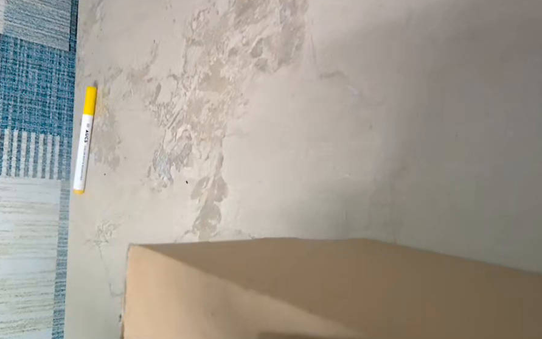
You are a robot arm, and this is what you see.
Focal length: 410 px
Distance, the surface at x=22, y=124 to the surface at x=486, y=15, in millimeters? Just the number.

608

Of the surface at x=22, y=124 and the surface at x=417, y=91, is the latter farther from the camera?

no

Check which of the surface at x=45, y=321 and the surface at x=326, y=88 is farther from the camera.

surface at x=45, y=321

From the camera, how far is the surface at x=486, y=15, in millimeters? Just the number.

225

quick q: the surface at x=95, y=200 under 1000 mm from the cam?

yes

